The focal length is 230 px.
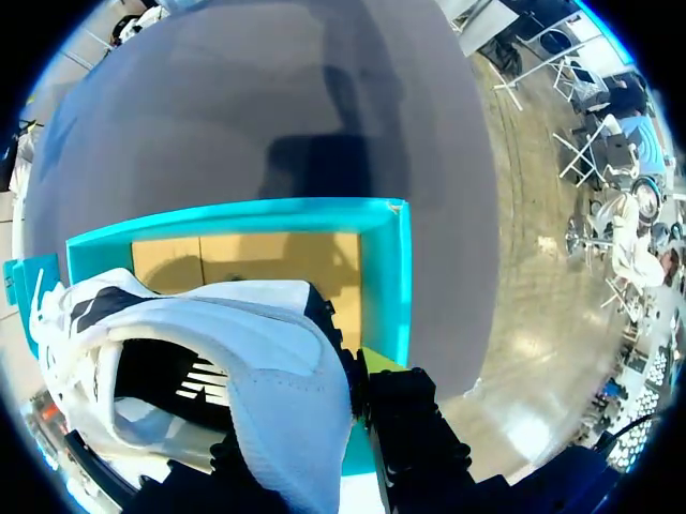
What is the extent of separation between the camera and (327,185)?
27.1 centimetres

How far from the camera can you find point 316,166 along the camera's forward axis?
10.48 inches

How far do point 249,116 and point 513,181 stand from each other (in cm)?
159.2

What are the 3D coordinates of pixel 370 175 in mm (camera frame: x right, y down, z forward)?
(37, -111, 274)

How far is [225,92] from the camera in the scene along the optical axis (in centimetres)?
23.5

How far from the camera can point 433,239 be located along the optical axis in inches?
11.56

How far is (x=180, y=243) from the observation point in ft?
0.830

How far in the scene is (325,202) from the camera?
0.452 ft

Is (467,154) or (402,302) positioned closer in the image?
(402,302)

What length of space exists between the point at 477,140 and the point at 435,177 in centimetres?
12.0

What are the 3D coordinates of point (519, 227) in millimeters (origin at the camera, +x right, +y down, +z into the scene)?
(1200, -232, 1171)

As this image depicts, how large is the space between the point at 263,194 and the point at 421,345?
30.9 cm

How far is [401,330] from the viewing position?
6.03 inches

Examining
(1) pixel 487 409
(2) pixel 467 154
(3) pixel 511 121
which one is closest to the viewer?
(2) pixel 467 154

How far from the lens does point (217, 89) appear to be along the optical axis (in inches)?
9.11

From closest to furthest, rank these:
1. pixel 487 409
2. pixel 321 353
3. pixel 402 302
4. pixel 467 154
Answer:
pixel 321 353
pixel 402 302
pixel 467 154
pixel 487 409

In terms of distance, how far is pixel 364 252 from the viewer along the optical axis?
10.24 inches

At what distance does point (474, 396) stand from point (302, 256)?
1.885 meters

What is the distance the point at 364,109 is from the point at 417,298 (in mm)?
274

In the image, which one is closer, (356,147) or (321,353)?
(321,353)

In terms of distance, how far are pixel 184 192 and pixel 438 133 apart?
0.375m

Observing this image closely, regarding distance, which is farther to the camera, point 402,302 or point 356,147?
point 356,147

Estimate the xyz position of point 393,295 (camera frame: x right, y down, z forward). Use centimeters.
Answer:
(3.9, 2.5, 16.5)
